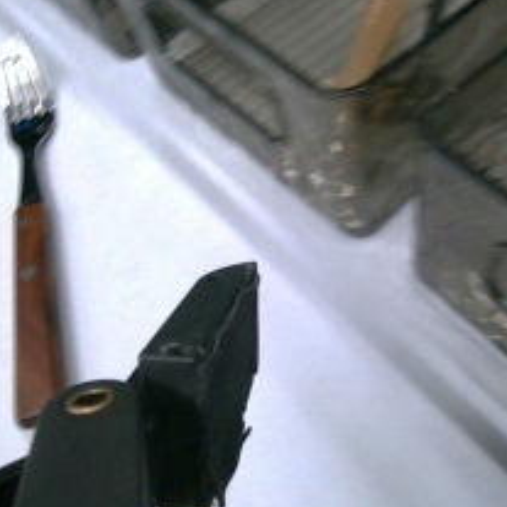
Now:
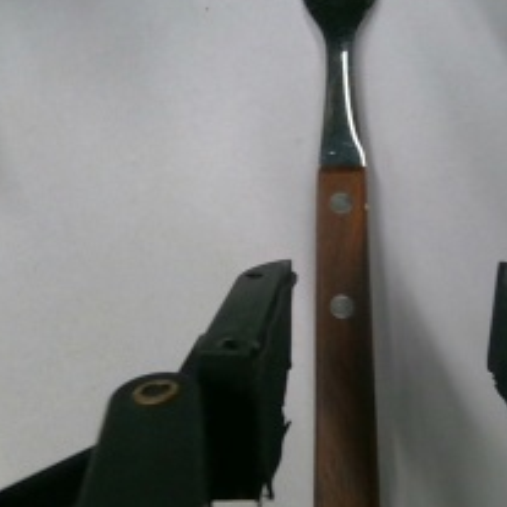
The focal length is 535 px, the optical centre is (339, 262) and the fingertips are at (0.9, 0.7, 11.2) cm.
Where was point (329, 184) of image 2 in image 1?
[19, 215]
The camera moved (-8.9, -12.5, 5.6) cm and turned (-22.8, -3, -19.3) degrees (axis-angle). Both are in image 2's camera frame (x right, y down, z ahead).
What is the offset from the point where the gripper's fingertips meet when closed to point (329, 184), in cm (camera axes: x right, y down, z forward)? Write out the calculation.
Match in image 1: (19, 215)
Lens distortion: small
Without the rotation = (19, 215) rotated by (22.8, 3, 19.3) degrees = (82, -132)
Shift in y = -132 - 184 = -316 px
Pixels from centre = -132 - 262 = -394 px
Depth = (focal length * move down - pixels from centre * move ahead) / shift = (535 * (-12.5) - (-394) * 5.6) / (-316) = (-6687.5 - (-2206.4)) / (-316) = -4481.1 / (-316) = 14.2 cm
Right of the camera = (x - centre x) * depth / focal length = (329 - 339) * 14.2 / 535 = -0.3 cm
Down from the camera = (y - centre y) * depth / focal length = (184 - 262) * 14.2 / 535 = -2.1 cm
Offset = (right, down, depth) - fingertips = (-0.3, -2.1, 14.2) - (0.9, 0.7, 11.2) = (-1.2, -2.8, 3.0) cm
If I closed now, would that point be between the fingertips? no
